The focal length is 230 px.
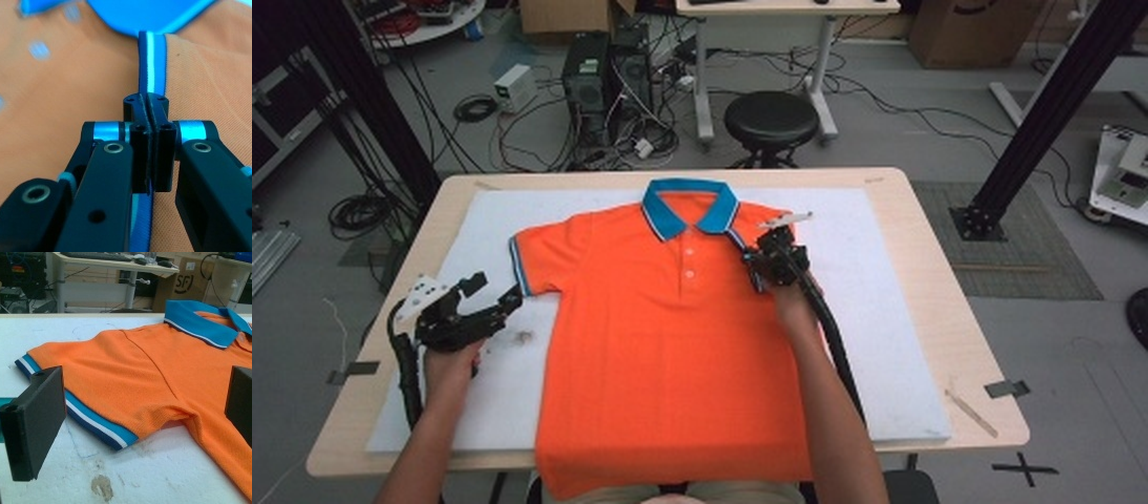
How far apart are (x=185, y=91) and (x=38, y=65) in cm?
10.8

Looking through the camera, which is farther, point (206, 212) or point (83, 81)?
point (83, 81)

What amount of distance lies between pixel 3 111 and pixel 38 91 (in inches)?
1.01

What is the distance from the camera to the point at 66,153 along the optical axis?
0.438 feet

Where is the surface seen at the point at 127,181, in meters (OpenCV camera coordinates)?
(0.000, 0.015, 0.061)

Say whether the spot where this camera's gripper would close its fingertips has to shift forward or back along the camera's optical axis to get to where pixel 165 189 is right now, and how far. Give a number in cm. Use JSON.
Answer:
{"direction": "back", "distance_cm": 2.0}

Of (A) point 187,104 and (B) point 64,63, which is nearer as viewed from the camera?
(A) point 187,104

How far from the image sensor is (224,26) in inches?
7.00

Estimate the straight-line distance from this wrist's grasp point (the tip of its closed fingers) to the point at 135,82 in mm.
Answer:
59

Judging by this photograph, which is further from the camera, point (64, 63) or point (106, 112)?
point (64, 63)

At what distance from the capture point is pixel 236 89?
0.501ft

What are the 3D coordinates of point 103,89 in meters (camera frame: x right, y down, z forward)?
(-0.015, -0.025, 0.156)

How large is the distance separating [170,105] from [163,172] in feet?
0.197

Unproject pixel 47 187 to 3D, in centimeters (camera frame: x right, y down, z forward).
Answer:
(-2.1, 1.7, 6.2)

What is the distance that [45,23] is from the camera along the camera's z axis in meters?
0.181

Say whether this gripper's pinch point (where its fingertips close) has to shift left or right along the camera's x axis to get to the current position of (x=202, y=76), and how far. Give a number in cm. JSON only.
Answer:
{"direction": "right", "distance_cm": 4.2}

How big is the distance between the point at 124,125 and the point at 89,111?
6.0cm

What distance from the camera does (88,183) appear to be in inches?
2.37

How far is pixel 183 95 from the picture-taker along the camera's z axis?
0.145 meters

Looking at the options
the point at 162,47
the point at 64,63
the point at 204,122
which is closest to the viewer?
the point at 204,122

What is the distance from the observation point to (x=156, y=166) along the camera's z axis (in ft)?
0.290

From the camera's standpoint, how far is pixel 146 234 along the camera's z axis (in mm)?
92

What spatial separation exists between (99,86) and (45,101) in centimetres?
3.7

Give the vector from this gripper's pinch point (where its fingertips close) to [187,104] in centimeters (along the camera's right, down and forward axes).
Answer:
(3.0, -2.0, 3.0)

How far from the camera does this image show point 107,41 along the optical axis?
17.3 cm

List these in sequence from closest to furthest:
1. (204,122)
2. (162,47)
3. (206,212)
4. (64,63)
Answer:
1. (206,212)
2. (204,122)
3. (162,47)
4. (64,63)

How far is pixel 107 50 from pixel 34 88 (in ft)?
0.198
